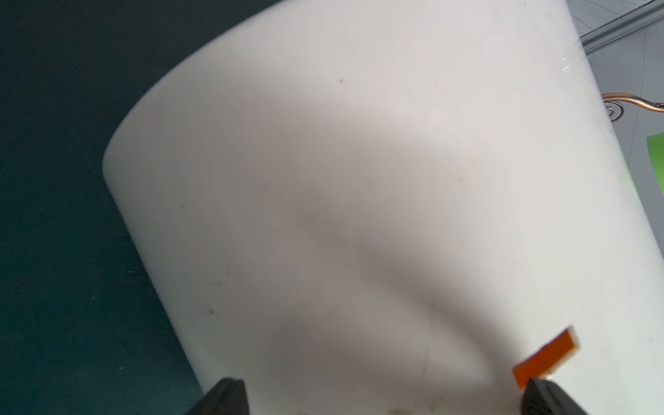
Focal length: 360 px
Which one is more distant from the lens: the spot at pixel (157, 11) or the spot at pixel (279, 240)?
The spot at pixel (157, 11)
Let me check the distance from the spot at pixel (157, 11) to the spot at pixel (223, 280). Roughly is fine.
0.27 m
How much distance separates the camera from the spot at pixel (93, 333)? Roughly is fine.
0.24 m
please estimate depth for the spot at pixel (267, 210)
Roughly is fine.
0.09 m
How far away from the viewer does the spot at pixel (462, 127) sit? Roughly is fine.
0.09 m
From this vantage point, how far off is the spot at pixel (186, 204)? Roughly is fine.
0.10 m
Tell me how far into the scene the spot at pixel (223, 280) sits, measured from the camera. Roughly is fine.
0.10 m
